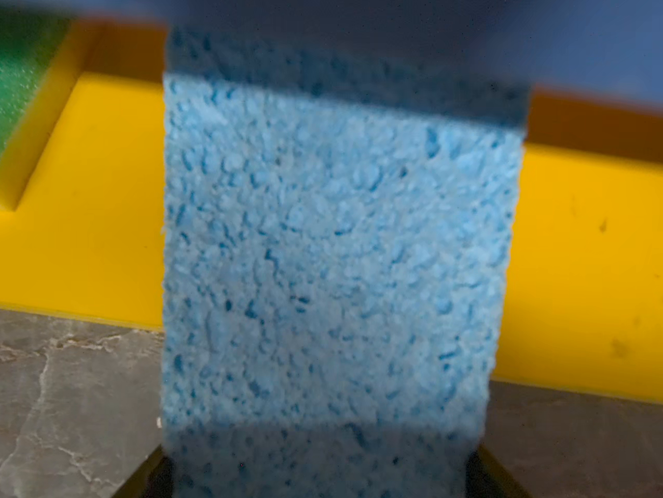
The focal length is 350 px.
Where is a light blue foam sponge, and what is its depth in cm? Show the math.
Location: (328, 251)
Endpoints: (163, 293), (501, 320)
Apparent span = √((501 − 163)² + (320 − 293)²) = 339 px
True span ≈ 7.2 cm
Distance = focal length × true span / apparent span = 350 × 7.2 / 339 = 7.4 cm
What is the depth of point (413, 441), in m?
0.076
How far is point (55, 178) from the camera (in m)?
0.150
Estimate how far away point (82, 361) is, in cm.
13.7
